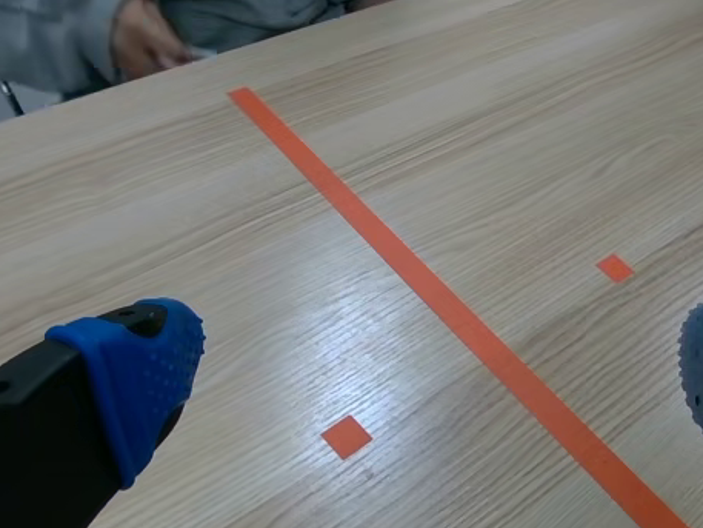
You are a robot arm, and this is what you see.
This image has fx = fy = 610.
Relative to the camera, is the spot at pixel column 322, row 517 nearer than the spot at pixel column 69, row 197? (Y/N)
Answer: Y
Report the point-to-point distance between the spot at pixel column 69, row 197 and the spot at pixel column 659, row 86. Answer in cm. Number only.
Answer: 47.0
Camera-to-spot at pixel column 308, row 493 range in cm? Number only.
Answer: 29.2
